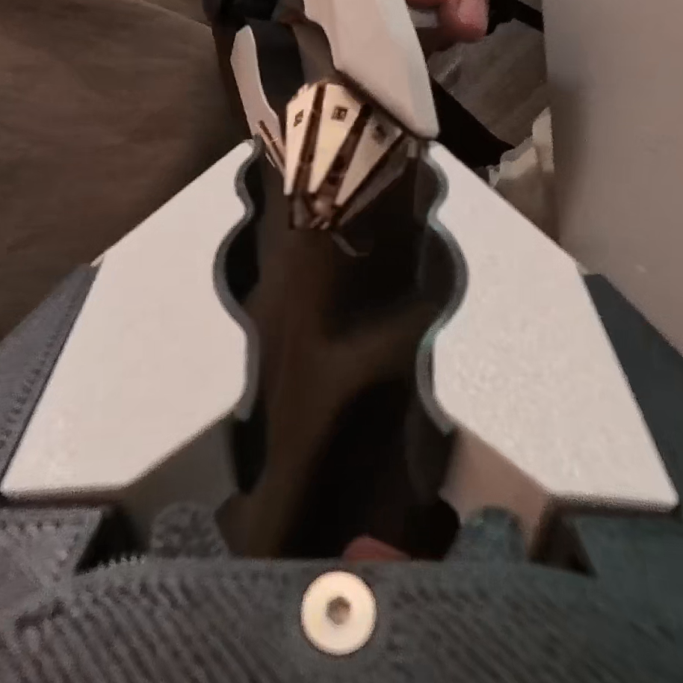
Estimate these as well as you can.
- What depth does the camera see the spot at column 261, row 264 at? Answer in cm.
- 26.0 cm
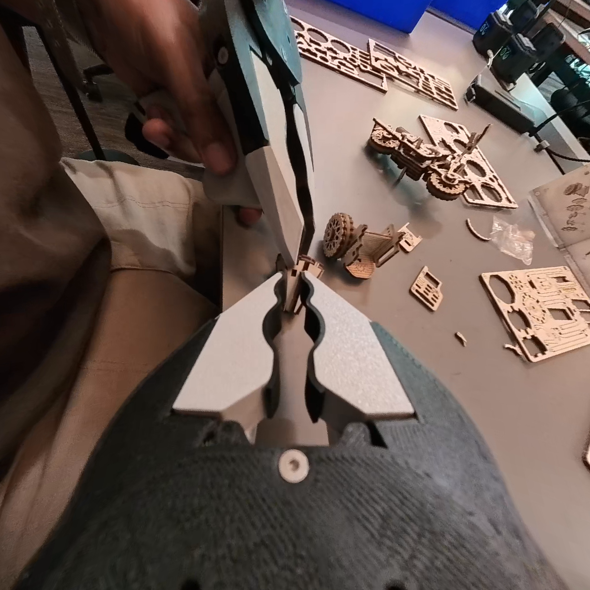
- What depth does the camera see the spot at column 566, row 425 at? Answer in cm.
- 20.9 cm
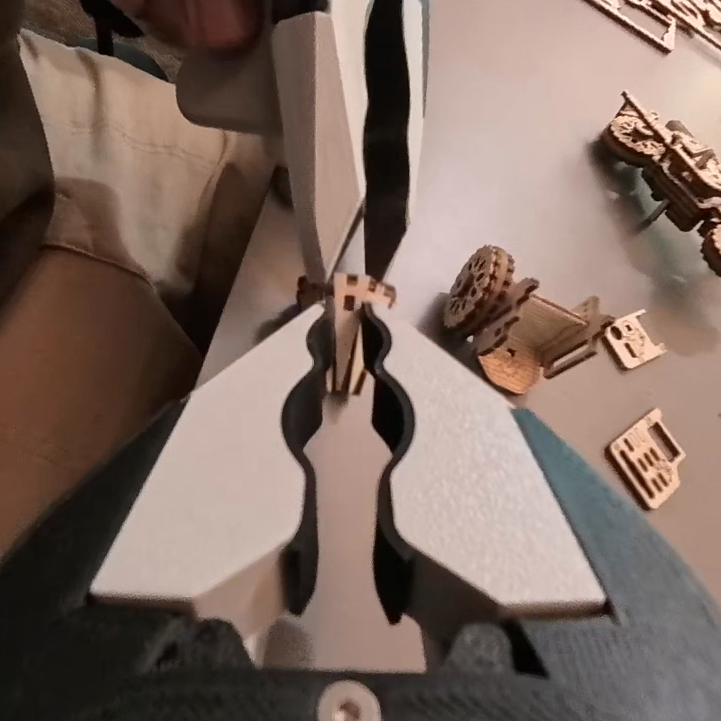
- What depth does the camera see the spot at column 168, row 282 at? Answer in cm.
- 26.9 cm
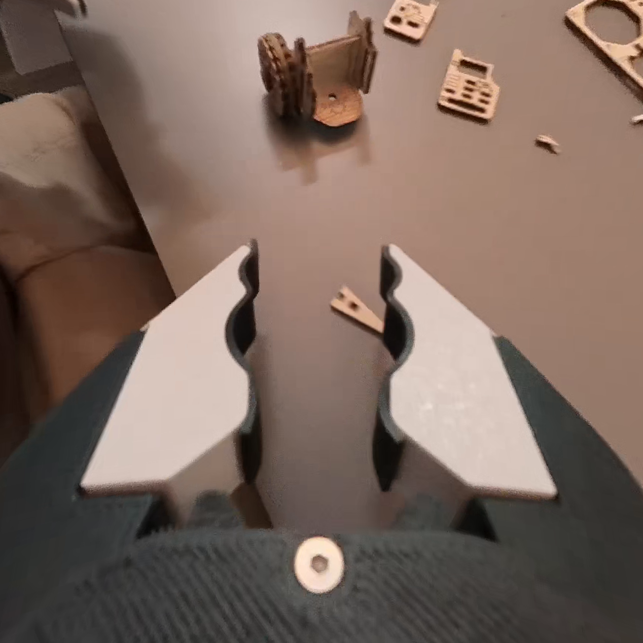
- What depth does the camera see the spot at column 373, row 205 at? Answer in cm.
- 19.0 cm
